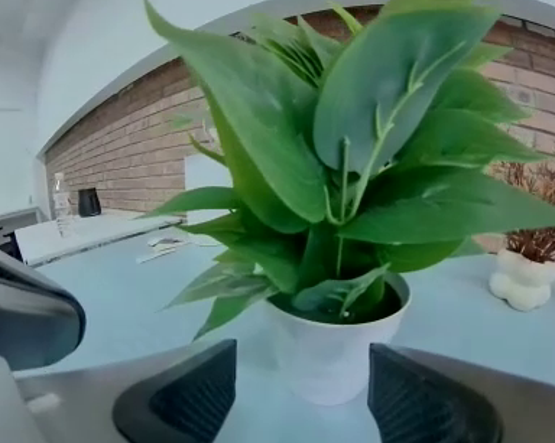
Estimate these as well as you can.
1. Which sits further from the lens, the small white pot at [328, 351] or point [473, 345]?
point [473, 345]
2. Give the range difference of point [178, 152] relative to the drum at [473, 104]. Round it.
can't see any drum
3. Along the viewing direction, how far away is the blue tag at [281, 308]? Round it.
not visible
